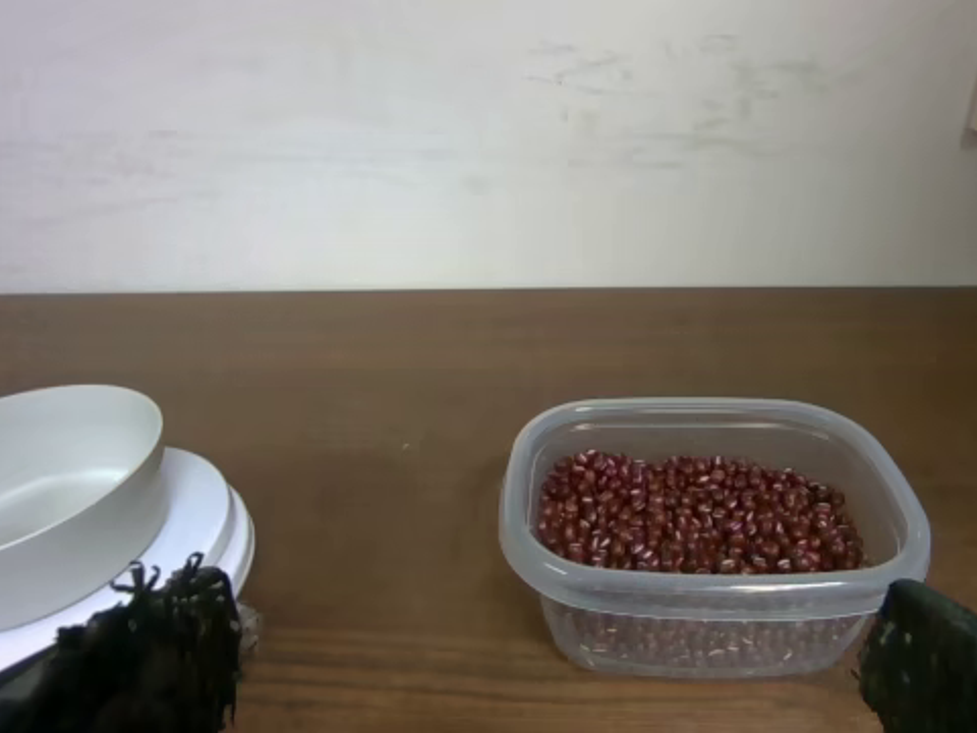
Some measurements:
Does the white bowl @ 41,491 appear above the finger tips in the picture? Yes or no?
yes
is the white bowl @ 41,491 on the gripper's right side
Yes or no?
no
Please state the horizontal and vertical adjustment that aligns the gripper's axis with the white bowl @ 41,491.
253 mm left / 116 mm down
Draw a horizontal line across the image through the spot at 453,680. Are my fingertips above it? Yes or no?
yes
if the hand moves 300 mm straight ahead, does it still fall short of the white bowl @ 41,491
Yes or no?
no
